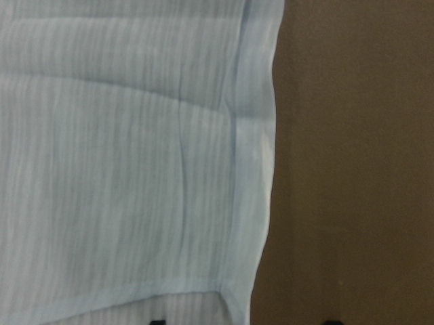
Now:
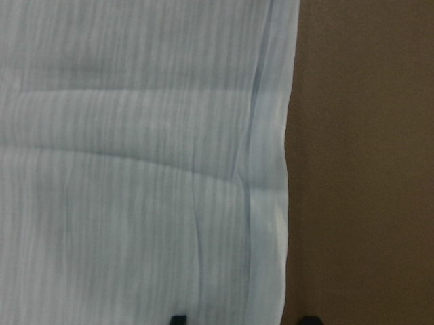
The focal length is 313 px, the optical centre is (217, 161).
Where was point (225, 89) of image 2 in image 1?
[215, 16]
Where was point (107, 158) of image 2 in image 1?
[94, 84]
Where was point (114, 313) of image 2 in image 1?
[97, 239]
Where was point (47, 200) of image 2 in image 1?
[36, 125]
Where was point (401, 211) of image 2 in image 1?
[396, 145]
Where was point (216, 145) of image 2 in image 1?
[204, 73]
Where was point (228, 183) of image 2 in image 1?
[214, 111]
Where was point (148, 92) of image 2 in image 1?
[136, 19]
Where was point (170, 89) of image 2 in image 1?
[159, 15]
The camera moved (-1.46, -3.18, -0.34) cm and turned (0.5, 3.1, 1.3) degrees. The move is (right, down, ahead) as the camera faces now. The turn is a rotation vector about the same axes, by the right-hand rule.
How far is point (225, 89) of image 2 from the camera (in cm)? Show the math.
In image 1: (215, 16)
Lens distortion: small
Corrected for the turn = (215, 16) rotated by (-0.5, -3.1, -1.3) degrees = (195, 19)
Disparity in y = 19 − 89 = -70 px
Pixels from centre = 19 − 161 = -142 px
Depth = (focal length × move down − pixels from centre × move ahead) / disparity = (313 × (-3.18) − (-142) × (-0.34)) / (-70) = (-995.34 − 48.28) / (-70) = -1043.62 / (-70) = 14.9 cm
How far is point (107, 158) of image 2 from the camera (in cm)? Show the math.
In image 1: (94, 84)
Lens distortion: small
Corrected for the turn = (94, 84) rotated by (-0.5, -3.1, -1.3) degrees = (73, 88)
Disparity in y = 88 − 158 = -70 px
Pixels from centre = 88 − 161 = -73 px
Depth = (focal length × move down − pixels from centre × move ahead) / disparity = (313 × (-3.18) − (-73) × (-0.34)) / (-70) = (-995.34 − 24.82) / (-70) = -1020.16 / (-70) = 14.6 cm
